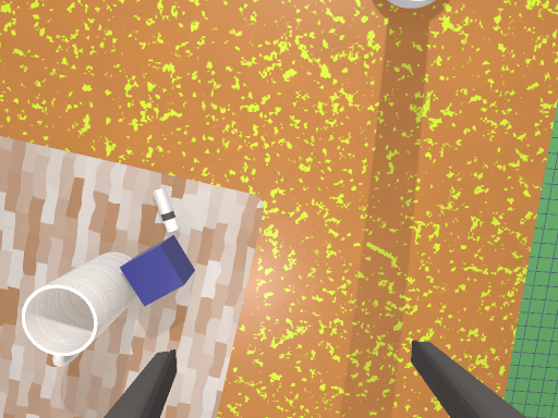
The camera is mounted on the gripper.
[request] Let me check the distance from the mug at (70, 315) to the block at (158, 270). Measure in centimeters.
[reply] about 10.5 centimeters
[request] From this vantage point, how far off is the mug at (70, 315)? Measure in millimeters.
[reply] about 368 millimeters
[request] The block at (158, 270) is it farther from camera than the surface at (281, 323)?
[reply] no
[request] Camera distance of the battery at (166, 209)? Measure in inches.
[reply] about 15.4 inches
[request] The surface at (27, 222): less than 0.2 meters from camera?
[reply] no
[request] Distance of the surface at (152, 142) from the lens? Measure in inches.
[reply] about 15.6 inches
